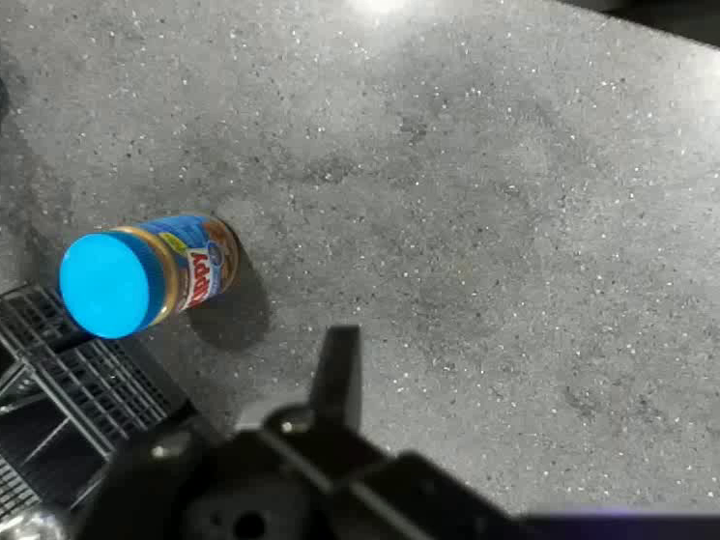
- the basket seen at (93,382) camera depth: 57.1 centimeters.
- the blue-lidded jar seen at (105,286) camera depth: 48.9 centimeters.
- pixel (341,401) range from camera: 12.6 centimeters.
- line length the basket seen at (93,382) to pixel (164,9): 30.2 centimeters.
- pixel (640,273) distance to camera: 51.5 centimeters.
